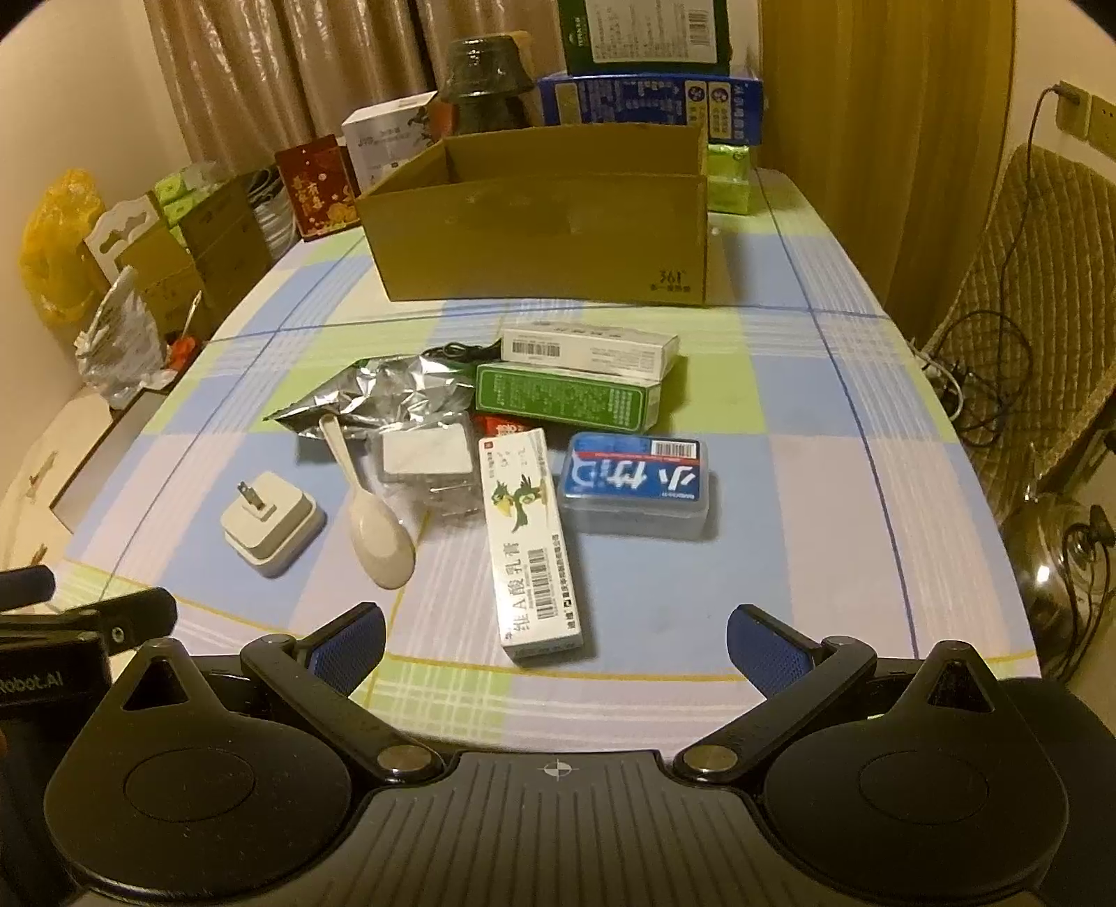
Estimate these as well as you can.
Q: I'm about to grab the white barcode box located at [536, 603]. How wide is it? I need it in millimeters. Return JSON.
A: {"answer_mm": 38}
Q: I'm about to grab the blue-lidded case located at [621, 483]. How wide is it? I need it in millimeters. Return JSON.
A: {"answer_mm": 58}
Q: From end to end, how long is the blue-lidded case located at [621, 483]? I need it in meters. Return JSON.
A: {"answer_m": 0.083}
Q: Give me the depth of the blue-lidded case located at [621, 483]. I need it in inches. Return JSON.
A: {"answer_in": 11.4}
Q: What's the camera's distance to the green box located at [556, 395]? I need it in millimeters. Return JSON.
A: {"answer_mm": 326}
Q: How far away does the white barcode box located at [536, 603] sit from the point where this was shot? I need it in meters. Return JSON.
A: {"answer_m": 0.249}
